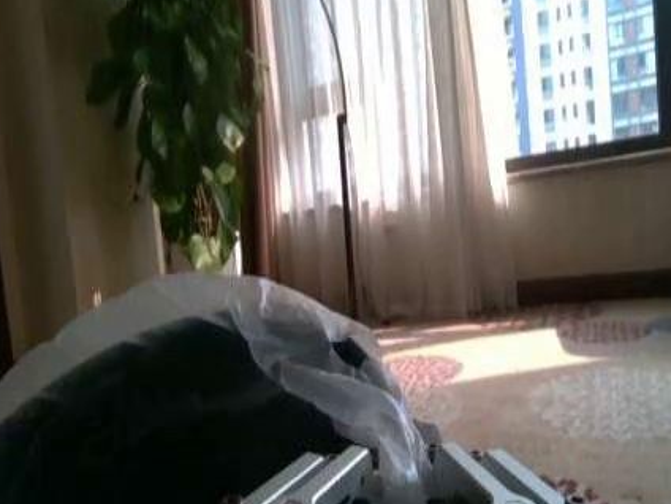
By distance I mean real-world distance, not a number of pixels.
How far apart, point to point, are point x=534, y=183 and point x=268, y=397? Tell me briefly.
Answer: Looks like 2.30 meters.
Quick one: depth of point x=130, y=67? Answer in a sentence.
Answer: The camera is 2.13 meters from point x=130, y=67.
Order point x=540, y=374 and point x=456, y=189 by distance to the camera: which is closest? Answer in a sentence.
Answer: That's point x=540, y=374.
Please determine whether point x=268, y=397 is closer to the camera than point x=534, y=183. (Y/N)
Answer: Y
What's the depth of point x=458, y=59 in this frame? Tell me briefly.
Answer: Around 2.33 meters.
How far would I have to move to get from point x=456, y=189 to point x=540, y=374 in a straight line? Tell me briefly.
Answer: Just about 1.03 meters.
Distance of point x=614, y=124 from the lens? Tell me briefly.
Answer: 2.26 meters, roughly.
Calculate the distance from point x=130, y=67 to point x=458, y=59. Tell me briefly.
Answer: About 1.40 meters, straight-line.
